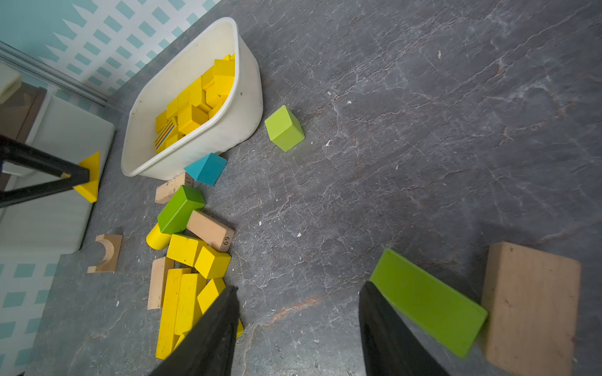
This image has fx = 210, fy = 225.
[request] Rejecting the object shown lower in the frame, which of the green cube at 283,126 or the yellow block at 212,263 would be chosen?
[1] the green cube
[2] the yellow block
[reply] 1
[request] If the arm drove the camera straight at either of the green brick at 444,312 or the green cube at 283,126 at the same speed, which would leave more time to stop before impact?
[1] the green cube
[2] the green brick
[reply] 1
[request] If the arm must grab whichever item is horizontally nearer the left edge of the image, which does it take, the green brick at 444,312 or the green cube at 283,126?
[1] the green cube
[2] the green brick
[reply] 1
